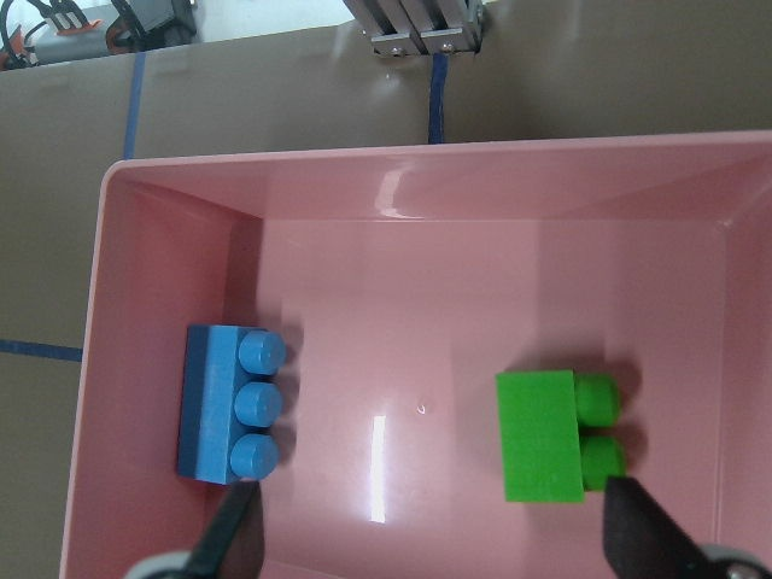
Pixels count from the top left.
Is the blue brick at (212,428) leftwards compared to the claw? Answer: Yes.
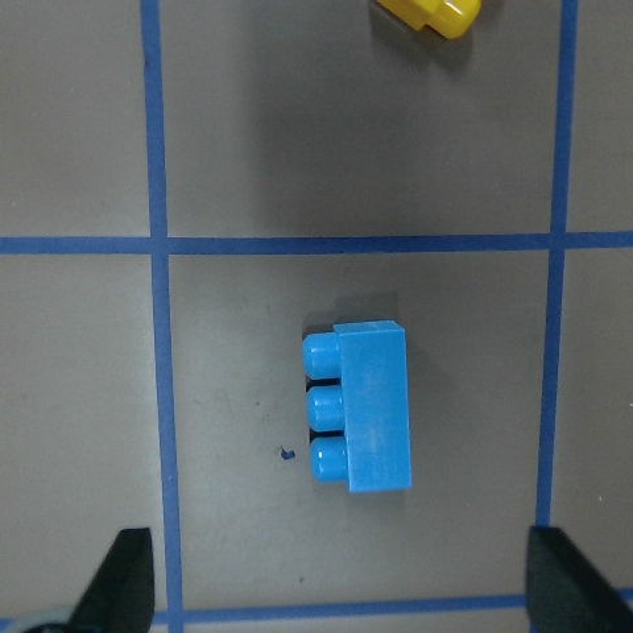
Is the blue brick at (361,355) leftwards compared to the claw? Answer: No.
